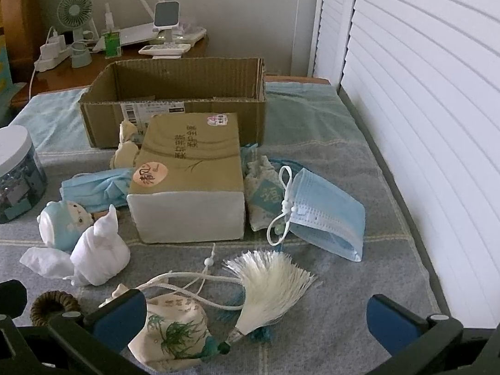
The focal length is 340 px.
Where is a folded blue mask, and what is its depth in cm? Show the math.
Pixel: (325, 213)
Opposite edges: (314, 244), (326, 180)
Span in the image = √((326 − 314)² + (244 − 180)²) = 65 px
Actual span ≈ 5.6 cm
Depth = focal length × actual span ÷ span in the image = 340 × 5.6 ÷ 65 = 29.3 cm
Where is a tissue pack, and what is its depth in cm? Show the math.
Pixel: (192, 186)
Opposite edges: (131, 181), (242, 175)
Span in the image = √((242 − 131)² + (181 − 175)²) = 111 px
Actual span ≈ 9.2 cm
Depth = focal length × actual span ÷ span in the image = 340 × 9.2 ÷ 111 = 28.2 cm
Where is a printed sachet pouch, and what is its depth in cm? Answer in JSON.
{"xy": [173, 337], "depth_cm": 19.8}
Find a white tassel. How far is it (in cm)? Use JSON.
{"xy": [270, 282], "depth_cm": 26.4}
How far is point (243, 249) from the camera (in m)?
0.299
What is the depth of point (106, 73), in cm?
42.2
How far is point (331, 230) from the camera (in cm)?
26.7
